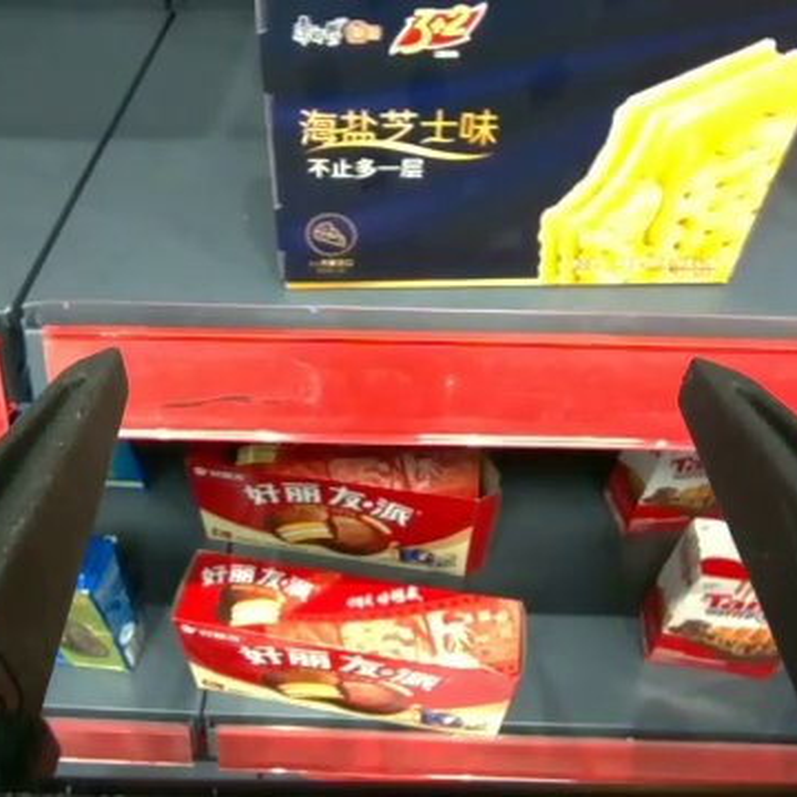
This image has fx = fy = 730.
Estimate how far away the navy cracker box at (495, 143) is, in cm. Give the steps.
Physical span: about 15.9 cm
Endpoints: (273, 143), (789, 143)
Span in pixels = 789 - 273 = 516 px
Distance = focal length * physical span / span in pixels = 730 * 15.9 / 516 = 22.5 cm
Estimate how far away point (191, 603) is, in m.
0.518
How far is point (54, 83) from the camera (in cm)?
38.3
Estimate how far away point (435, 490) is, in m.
0.580
